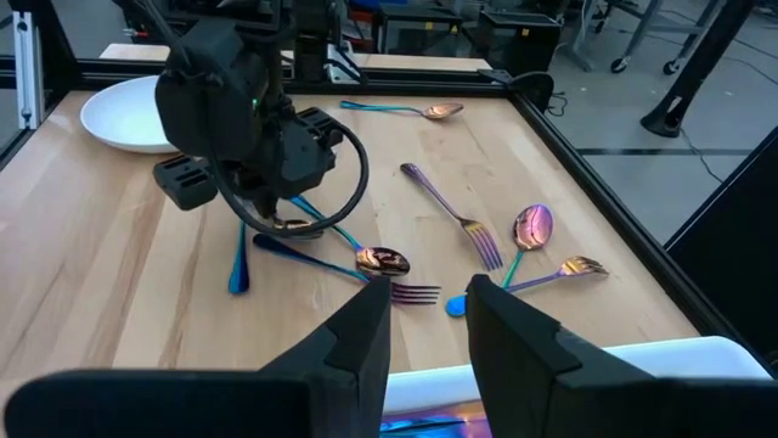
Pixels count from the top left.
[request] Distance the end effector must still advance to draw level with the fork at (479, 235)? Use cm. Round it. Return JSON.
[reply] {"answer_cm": 32}
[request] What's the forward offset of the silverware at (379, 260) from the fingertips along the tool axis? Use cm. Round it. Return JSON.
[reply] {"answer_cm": 26}
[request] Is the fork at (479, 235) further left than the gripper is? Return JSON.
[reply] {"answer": false}
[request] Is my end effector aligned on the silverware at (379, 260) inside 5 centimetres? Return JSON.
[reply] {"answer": false}
